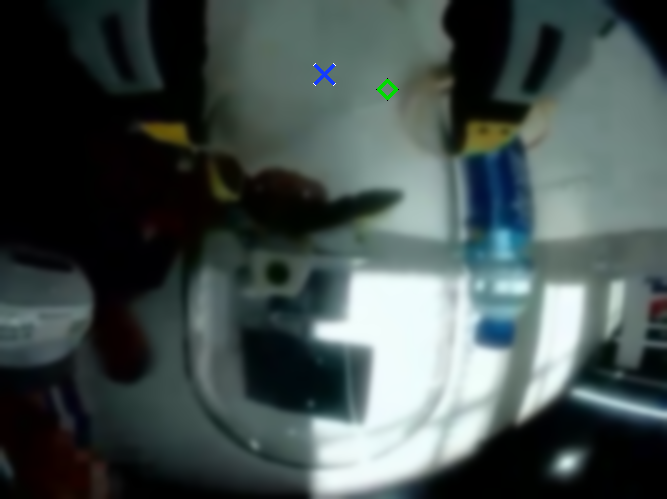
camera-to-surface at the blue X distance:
17.5 centimeters
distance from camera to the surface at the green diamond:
19.0 centimeters
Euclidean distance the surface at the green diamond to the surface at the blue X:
5.9 centimeters
